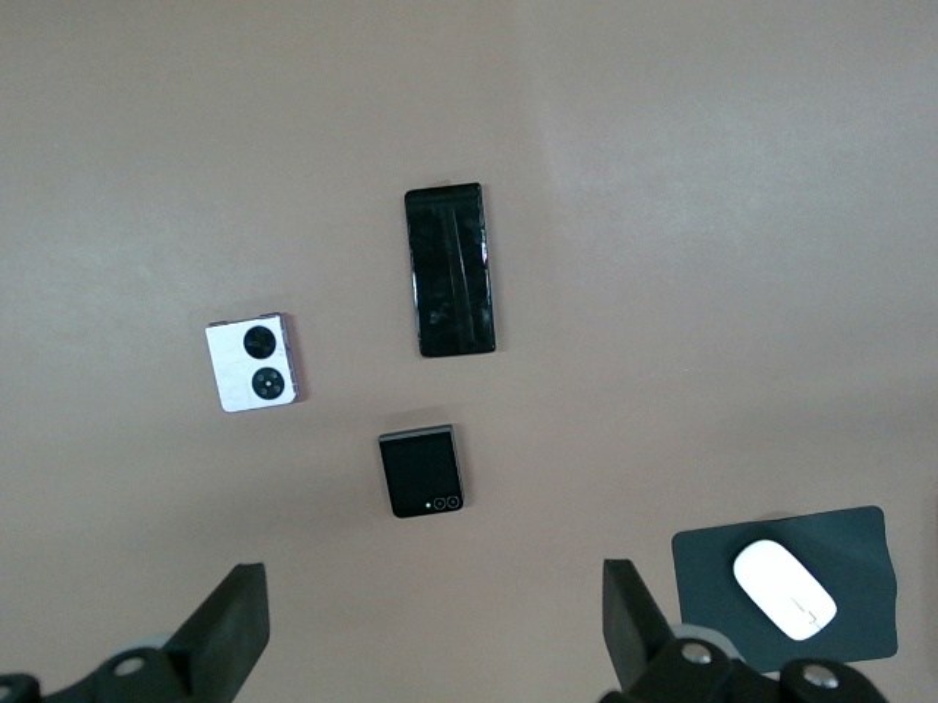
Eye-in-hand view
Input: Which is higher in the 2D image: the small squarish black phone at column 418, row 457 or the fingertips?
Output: The small squarish black phone at column 418, row 457.
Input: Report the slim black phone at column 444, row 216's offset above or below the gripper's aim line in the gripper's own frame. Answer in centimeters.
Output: 16.0 centimeters up.
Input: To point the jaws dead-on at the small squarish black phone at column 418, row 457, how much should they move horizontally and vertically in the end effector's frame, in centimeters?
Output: 4.3 centimeters left, then 6.7 centimeters down.
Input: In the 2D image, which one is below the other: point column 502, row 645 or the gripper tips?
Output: Point column 502, row 645.
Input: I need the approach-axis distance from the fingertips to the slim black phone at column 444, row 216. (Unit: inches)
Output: 14.5 inches.
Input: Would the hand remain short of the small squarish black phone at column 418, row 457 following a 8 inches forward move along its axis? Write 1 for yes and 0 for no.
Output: 1
